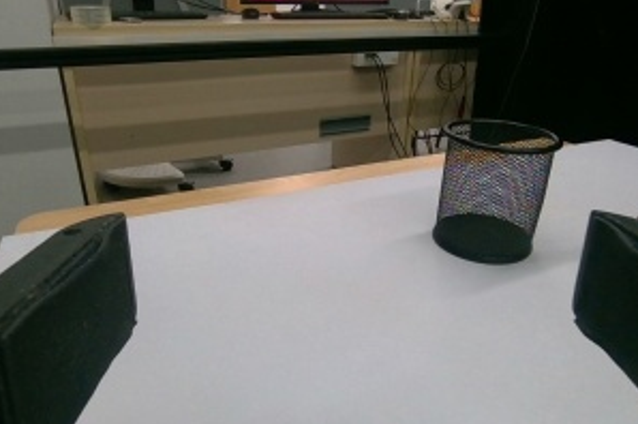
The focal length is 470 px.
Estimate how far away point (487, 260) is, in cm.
37.1
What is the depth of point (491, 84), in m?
1.551
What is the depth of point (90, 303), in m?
0.075
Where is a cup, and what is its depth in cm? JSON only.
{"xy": [499, 159], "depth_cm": 33.7}
